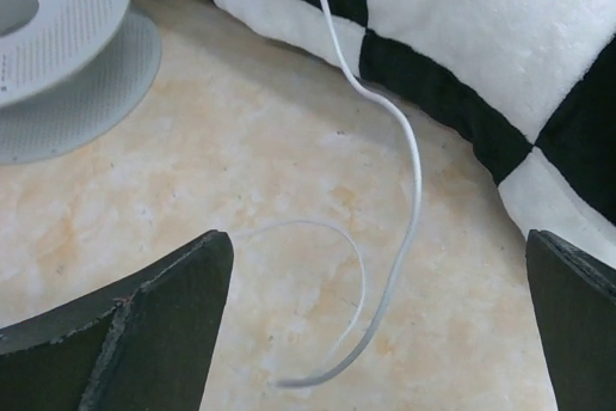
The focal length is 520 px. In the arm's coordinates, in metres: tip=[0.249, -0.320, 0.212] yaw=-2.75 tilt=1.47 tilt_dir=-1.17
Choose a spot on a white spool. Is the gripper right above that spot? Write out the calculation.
White spool: at (10, 48)
Where the gripper would land: (402, 395)
Error right in the picture ~ -0.282 m
Error up in the picture ~ 0.226 m
Picture right, in the arm's axes = (cos(yaw), sin(yaw)) = (cos(-2.75), sin(-2.75)) = (-0.924, -0.382)
Picture up, in the arm's axes = (-sin(yaw), cos(yaw)) = (0.382, -0.924)
Move = error right * picture right + error up * picture up = -0.282 * (-0.924, -0.382) + 0.226 * (0.382, -0.924) = (0.347, -0.101) m
New position = tip + move = (0.249, -0.320) + (0.347, -0.101) = (0.596, -0.421) m
Distance to move = sqrt(0.347**2 + (-0.101)**2) = 0.361 m
Lined up (within 0.02 m)? 0.361 >= 0.02, so no
